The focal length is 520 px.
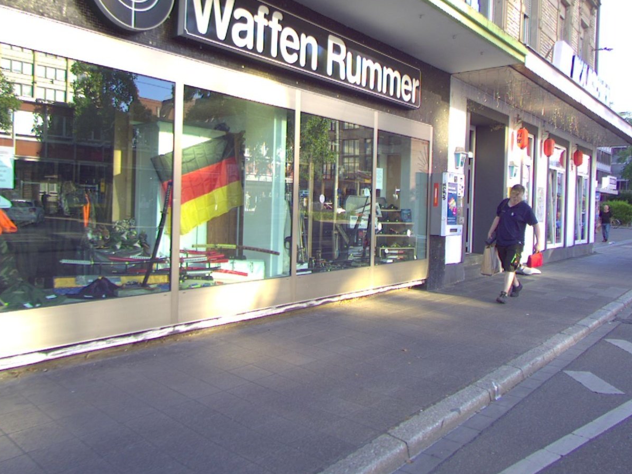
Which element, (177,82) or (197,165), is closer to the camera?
(177,82)

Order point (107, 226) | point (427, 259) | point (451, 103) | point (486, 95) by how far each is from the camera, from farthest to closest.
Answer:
point (486, 95) → point (451, 103) → point (427, 259) → point (107, 226)

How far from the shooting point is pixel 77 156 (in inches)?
343

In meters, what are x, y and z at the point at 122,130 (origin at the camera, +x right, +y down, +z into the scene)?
(-2.27, -1.20, 5.89)

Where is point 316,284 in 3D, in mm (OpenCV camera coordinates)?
(-7, 557, 6525)

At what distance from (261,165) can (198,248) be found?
1236 mm

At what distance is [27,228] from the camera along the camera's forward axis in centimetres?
522

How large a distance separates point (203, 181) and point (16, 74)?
5.13 m

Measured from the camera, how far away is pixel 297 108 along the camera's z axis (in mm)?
6087

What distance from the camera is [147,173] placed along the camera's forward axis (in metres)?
5.88

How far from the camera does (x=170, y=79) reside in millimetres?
4729

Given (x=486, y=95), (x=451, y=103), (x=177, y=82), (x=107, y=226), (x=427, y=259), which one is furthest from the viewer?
(x=486, y=95)

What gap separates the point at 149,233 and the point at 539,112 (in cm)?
1107

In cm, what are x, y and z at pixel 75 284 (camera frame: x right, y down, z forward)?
(-223, 43, 468)

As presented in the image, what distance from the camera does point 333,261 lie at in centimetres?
766

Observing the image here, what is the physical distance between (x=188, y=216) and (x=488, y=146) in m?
8.48

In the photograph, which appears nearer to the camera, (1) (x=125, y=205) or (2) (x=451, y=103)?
(1) (x=125, y=205)

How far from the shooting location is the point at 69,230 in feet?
18.1

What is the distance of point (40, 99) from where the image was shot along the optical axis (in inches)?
425

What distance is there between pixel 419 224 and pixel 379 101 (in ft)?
8.17

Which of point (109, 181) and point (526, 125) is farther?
point (526, 125)

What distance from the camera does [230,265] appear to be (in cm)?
596

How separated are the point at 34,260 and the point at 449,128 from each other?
7.01 metres
